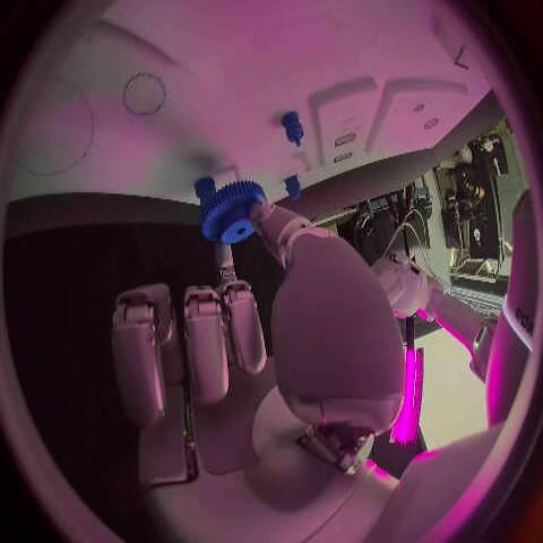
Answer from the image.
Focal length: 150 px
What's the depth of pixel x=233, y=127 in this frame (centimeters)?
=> 9.3 centimeters
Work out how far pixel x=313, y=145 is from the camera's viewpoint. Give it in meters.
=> 0.137 meters
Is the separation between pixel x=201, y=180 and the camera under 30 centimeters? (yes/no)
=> yes
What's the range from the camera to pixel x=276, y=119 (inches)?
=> 3.8 inches
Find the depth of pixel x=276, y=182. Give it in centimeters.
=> 20.8 centimeters
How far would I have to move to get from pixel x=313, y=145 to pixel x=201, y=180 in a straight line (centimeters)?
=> 12.2 centimeters
